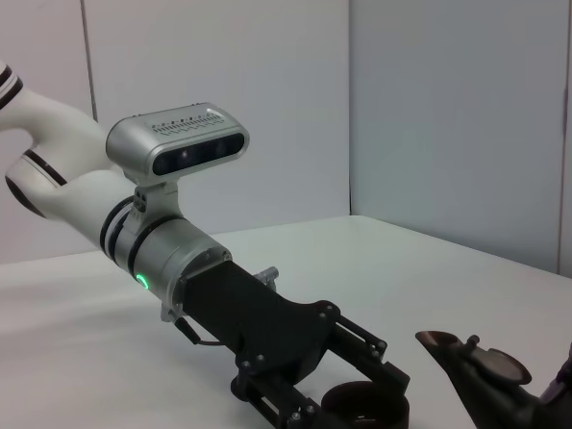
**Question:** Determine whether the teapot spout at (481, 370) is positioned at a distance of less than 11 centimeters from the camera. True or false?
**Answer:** False.

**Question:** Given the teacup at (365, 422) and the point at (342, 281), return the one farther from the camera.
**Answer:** The point at (342, 281) is more distant.

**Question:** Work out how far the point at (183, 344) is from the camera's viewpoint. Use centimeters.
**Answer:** Approximately 50.1 centimeters.

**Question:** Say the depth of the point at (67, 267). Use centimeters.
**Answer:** Around 74.7 centimeters.

